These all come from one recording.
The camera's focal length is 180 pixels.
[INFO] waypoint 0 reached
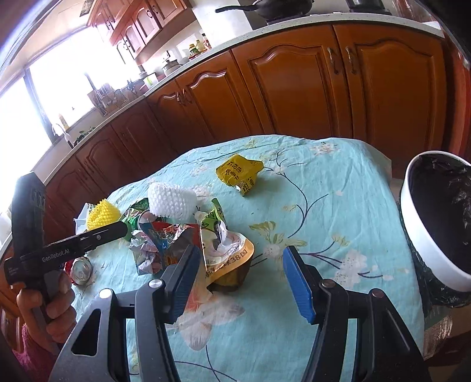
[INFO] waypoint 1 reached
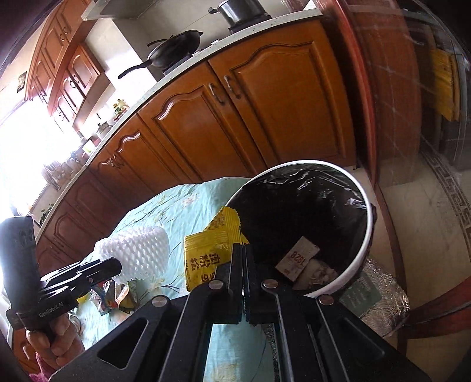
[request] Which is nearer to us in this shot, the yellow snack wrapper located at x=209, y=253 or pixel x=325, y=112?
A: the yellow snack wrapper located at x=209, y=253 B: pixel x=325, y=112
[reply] A
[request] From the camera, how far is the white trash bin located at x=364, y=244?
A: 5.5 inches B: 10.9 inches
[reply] A
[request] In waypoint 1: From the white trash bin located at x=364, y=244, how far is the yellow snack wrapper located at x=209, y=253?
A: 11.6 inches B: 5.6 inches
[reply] B
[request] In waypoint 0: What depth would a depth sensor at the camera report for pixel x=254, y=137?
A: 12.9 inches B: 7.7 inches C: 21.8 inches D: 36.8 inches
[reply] C
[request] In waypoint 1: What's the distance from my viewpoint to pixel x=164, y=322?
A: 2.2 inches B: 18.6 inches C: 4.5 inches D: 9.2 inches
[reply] A
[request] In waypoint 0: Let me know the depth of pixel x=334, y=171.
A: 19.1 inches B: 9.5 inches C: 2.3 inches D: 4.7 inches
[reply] B
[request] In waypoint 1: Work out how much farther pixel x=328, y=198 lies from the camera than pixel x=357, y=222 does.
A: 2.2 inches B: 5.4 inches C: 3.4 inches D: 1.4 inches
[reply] A
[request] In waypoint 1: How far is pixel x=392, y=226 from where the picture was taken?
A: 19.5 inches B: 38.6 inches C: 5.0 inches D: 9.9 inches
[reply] A
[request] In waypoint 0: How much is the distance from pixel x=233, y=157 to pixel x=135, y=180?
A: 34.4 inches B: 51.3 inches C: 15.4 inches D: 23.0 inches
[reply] B
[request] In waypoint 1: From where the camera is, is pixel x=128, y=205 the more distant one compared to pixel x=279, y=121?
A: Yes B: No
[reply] A
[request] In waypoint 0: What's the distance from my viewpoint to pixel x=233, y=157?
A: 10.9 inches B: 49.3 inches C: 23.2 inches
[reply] A
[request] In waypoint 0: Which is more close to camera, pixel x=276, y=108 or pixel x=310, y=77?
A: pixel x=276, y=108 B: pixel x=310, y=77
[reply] B
